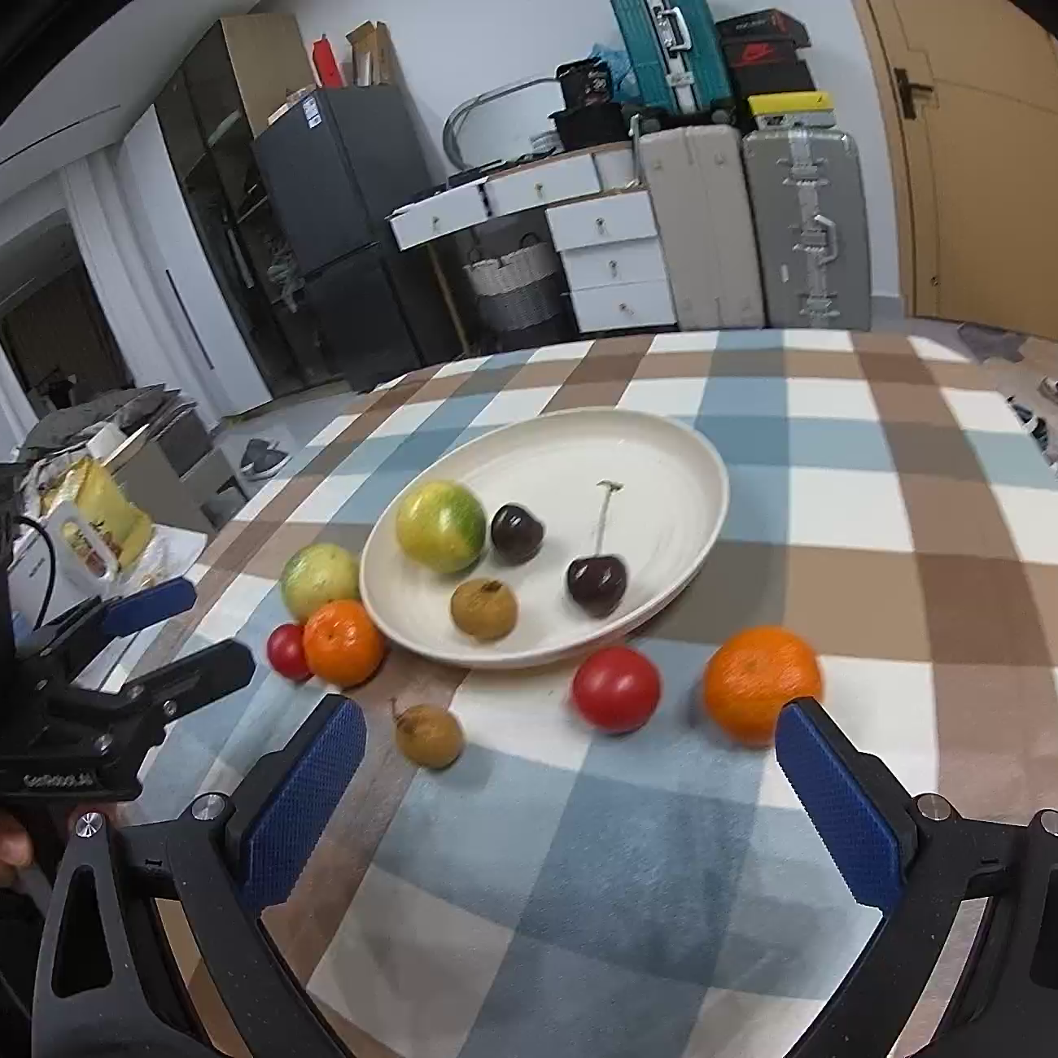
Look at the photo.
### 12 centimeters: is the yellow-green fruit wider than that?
no

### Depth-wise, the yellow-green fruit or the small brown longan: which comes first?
the small brown longan

